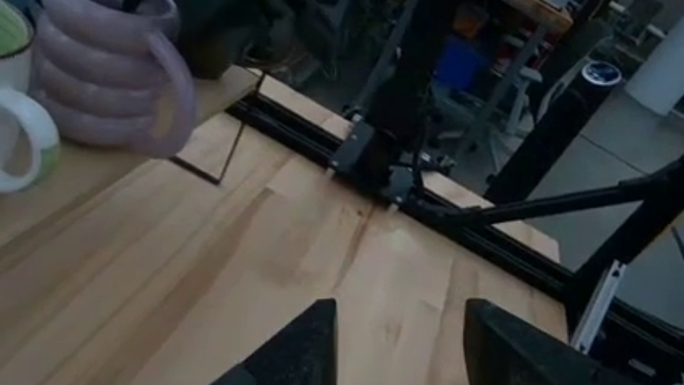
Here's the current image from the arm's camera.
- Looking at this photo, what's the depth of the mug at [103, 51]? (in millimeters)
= 339
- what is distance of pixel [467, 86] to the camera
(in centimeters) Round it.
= 307
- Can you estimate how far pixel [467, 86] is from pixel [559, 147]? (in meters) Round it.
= 1.33
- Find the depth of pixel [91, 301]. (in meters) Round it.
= 0.46
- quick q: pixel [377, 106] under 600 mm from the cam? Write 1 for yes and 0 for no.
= 0
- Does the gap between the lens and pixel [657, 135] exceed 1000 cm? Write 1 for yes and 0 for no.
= 0
